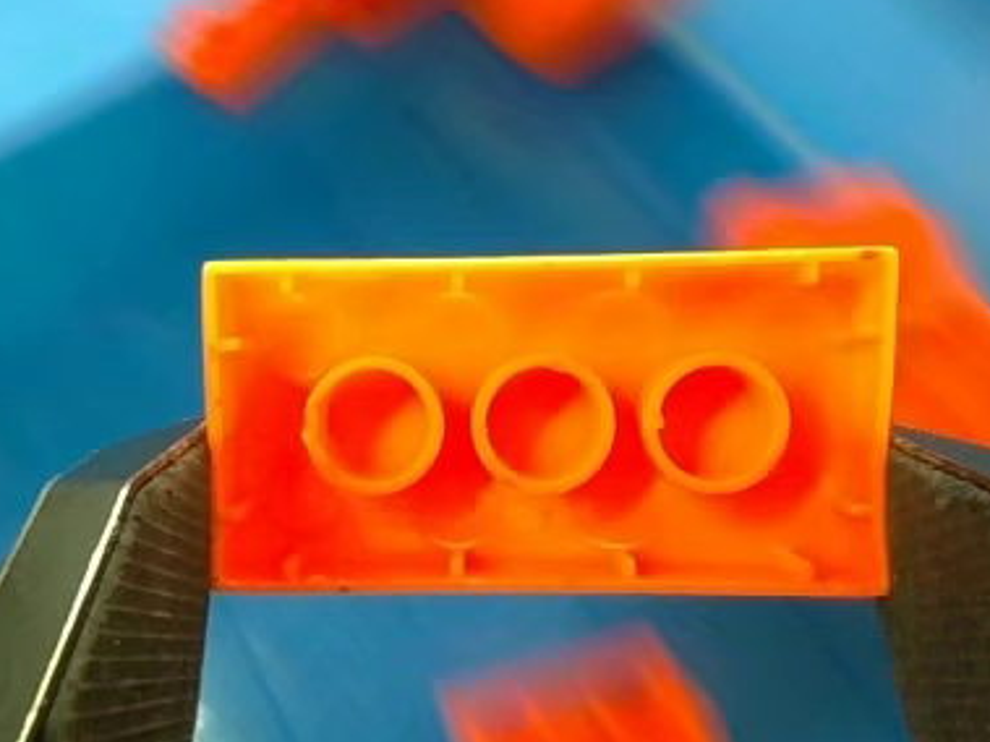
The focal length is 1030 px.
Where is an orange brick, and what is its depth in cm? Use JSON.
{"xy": [575, 424], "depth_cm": 9.2}
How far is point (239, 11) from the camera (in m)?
0.216
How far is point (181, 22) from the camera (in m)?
0.220
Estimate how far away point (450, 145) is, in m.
0.198
